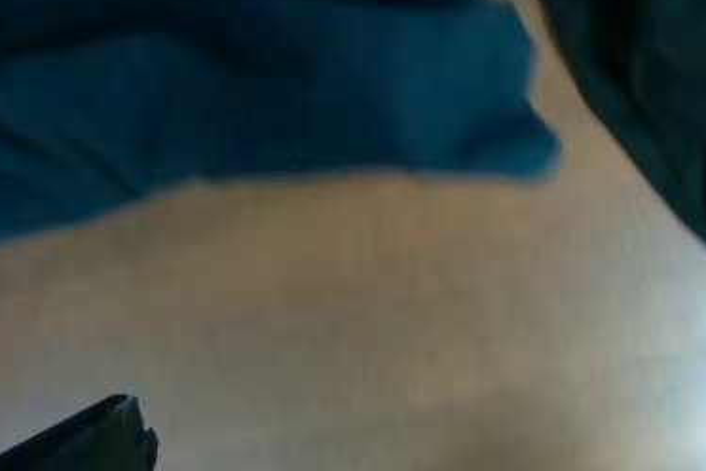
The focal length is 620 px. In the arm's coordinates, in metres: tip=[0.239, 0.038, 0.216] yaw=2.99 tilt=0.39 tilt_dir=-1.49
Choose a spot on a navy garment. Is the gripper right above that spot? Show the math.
Navy garment: pixel (241, 44)
Spot straight below the gripper: (476, 249)
Gap right in the picture ≈ -0.117 m
Gap up in the picture ≈ 0.103 m
Picture right, in the arm's axes = (cos(yaw), sin(yaw)) = (cos(2.99), sin(2.99)) = (-0.989, 0.151)
Picture up, in the arm's axes = (-sin(yaw), cos(yaw)) = (-0.151, -0.989)
Move = gap right × picture right + gap up × picture up = -0.117 × (-0.989, 0.151) + 0.103 × (-0.151, -0.989) = (0.100, -0.120) m
Goal = tip + move = (0.239, 0.038) + (0.100, -0.120) = (0.339, -0.082) m
Length of the move = √(0.100² + (-0.120)²) = 0.156 m
Lined up (within 0.02 m)? 0.156 ≥ 0.02, so no
